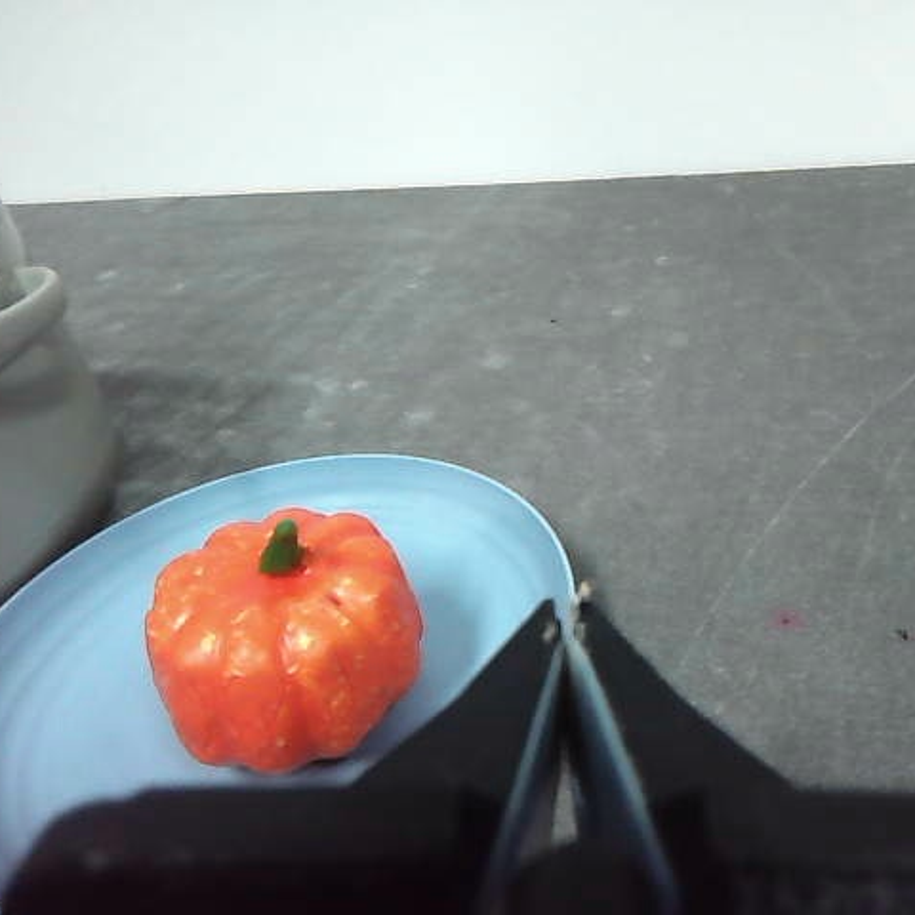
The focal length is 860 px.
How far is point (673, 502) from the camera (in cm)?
35.0
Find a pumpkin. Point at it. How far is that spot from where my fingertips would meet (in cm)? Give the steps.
Where the fingertips would meet: pixel (565, 621), depth: about 13.4 cm
Pumpkin: pixel (284, 639), depth: about 23.0 cm
Ahead = object depth - fingertip depth = 23.0 - 13.4 = 9.6 cm
Right of the fingertips: about -7.5 cm
Down from the fingertips: about 2.3 cm
Distance = sqrt(ahead^2 + right^2 + down^2) = sqrt(9.6^2 + (-7.5)^2 + 2.3^2) = 12.4 cm
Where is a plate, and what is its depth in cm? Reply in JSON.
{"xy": [56, 706], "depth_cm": 28.5}
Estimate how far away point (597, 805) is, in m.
0.098
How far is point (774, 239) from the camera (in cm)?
58.0
